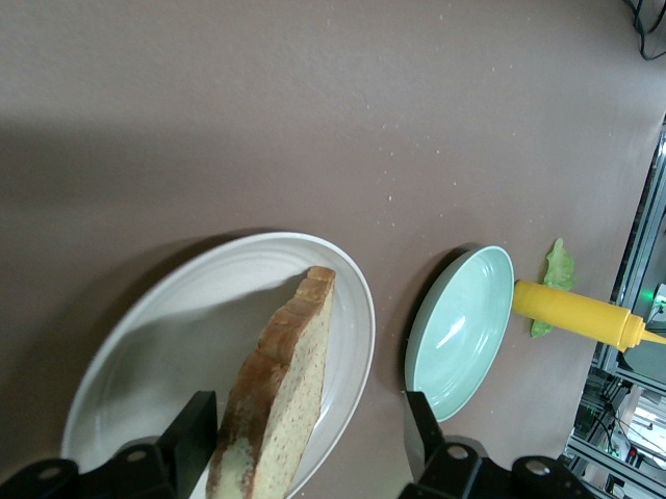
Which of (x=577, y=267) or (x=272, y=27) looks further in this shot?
(x=577, y=267)

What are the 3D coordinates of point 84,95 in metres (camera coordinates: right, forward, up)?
(-0.103, 0.163, 0.065)

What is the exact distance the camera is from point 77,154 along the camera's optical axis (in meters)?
0.17

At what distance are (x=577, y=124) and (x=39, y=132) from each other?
653 millimetres

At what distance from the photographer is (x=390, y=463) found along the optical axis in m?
0.45

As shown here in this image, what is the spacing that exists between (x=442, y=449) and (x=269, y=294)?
0.519ft

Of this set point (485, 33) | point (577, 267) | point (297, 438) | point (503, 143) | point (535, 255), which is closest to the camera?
point (297, 438)

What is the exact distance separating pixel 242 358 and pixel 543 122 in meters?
0.46

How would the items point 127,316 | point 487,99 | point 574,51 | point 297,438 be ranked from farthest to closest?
1. point 574,51
2. point 487,99
3. point 297,438
4. point 127,316

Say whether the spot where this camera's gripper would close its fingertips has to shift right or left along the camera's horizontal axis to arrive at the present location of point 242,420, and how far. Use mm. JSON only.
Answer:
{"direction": "left", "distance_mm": 25}

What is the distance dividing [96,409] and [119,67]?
6.01 inches

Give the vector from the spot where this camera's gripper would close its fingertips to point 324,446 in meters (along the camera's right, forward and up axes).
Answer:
(0.001, 0.147, -0.087)

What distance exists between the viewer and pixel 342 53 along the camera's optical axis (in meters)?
0.25

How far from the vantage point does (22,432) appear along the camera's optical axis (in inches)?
7.05

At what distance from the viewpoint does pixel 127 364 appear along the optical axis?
0.19 m

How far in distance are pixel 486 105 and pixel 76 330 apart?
382mm

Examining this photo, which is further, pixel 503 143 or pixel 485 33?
pixel 503 143

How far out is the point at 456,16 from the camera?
32.1 cm

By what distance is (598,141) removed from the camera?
68.8 cm

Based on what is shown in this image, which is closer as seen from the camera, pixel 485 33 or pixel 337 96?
pixel 337 96

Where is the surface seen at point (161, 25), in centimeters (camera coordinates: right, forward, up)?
(-7.7, 17.6, 10.1)

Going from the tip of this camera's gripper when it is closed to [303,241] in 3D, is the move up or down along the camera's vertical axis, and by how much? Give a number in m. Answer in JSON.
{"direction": "up", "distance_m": 0.070}

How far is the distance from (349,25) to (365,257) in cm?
16.2

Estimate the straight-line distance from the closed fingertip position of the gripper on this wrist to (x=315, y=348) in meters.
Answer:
0.05

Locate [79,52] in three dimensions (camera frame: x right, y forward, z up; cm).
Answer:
(-10.2, 15.8, 8.0)

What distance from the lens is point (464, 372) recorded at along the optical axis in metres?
0.50

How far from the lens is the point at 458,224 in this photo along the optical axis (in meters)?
0.41
